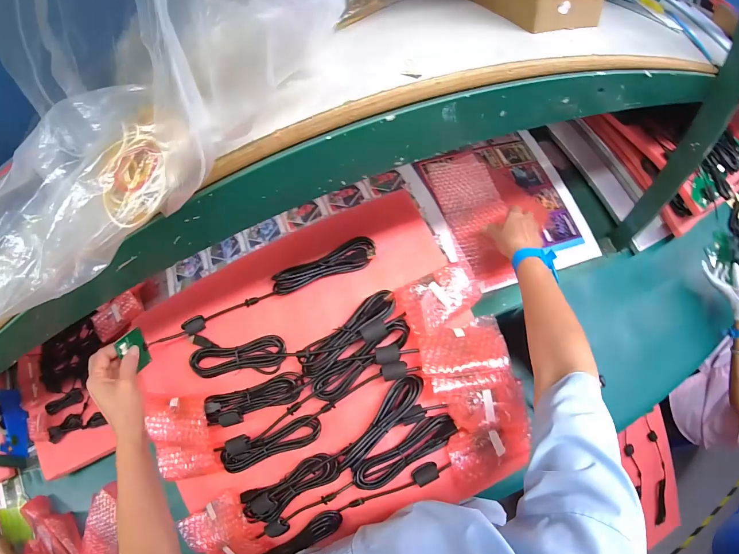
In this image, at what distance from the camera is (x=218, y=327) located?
467 mm

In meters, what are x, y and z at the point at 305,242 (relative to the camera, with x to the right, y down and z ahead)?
(-0.088, -0.049, 0.488)

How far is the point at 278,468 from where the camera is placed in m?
0.407

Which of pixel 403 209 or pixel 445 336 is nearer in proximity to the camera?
pixel 445 336

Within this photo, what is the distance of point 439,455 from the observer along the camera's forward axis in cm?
39.4

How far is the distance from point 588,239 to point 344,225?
0.492 metres

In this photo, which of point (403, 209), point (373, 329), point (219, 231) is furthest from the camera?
point (403, 209)

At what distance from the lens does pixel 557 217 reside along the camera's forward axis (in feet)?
2.098

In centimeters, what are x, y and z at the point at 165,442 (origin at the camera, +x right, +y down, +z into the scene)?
(-28.8, 23.5, 40.2)

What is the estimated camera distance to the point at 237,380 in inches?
17.24

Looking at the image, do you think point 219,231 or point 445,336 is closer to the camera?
point 219,231

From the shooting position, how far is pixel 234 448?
1.271 feet

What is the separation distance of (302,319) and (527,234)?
1.167ft

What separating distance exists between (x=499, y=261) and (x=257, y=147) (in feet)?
1.736

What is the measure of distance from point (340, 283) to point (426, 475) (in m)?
0.273

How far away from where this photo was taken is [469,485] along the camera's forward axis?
371 mm

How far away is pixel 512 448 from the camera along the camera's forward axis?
1.293 ft

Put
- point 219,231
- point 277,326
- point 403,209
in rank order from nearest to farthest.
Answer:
point 219,231
point 277,326
point 403,209

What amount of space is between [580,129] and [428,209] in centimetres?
49.4

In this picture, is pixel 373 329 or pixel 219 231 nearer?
pixel 219 231

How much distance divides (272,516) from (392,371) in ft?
0.818

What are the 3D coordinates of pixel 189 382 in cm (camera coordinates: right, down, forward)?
(-25.9, 15.1, 44.7)

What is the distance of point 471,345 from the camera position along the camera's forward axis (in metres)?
0.430
